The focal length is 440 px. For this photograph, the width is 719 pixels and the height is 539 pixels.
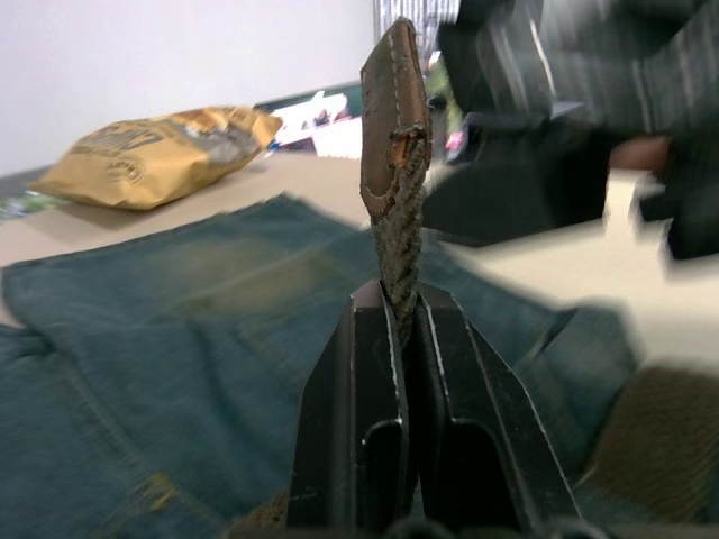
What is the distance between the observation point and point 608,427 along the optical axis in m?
0.165

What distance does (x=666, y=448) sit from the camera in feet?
0.505

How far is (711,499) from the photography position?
0.460 ft

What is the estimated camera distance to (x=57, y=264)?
35.3 centimetres

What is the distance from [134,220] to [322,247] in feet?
0.745

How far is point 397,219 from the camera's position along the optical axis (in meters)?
0.075

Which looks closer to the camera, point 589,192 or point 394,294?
point 394,294

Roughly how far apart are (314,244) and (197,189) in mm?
236

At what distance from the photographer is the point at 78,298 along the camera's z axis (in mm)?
300

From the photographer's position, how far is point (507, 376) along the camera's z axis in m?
0.067

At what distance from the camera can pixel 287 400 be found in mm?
213

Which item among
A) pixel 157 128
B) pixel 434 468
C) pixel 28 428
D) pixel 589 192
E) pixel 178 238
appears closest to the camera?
pixel 434 468

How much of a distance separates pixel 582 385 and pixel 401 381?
157mm

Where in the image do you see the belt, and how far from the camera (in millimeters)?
(396, 135), 76 millimeters

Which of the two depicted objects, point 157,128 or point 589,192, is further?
point 157,128

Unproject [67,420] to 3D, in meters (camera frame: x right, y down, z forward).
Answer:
(-0.137, 0.072, 0.205)

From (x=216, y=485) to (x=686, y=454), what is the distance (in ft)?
0.568

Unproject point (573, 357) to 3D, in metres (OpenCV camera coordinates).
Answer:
(0.100, 0.042, 0.204)
